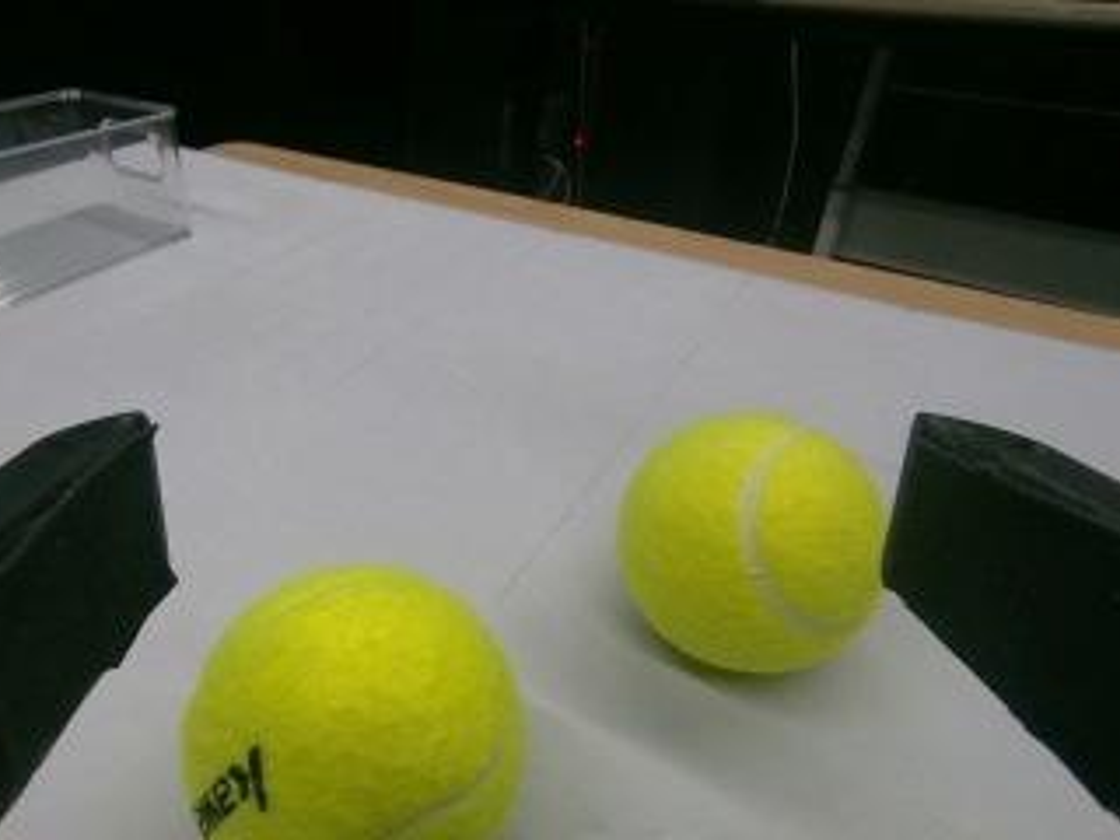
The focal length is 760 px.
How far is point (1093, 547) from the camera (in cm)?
6.6
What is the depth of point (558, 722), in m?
0.19
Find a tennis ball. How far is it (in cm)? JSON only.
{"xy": [355, 708], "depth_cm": 12.4}
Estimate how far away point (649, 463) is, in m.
0.20
